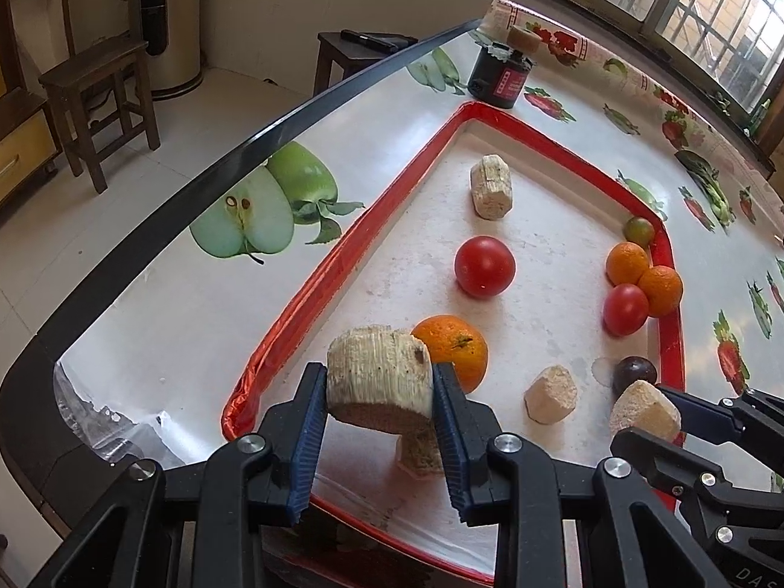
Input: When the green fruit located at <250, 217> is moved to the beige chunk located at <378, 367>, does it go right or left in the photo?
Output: right
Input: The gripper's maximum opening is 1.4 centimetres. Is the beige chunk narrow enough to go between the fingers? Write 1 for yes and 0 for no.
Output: 0
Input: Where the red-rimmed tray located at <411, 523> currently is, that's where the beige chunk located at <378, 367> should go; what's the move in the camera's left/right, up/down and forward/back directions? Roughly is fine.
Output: right: 1 centimetre; down: 7 centimetres; forward: 2 centimetres
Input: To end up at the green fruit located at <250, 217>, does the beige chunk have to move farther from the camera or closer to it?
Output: farther
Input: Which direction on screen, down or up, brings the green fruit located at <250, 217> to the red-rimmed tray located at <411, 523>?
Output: down
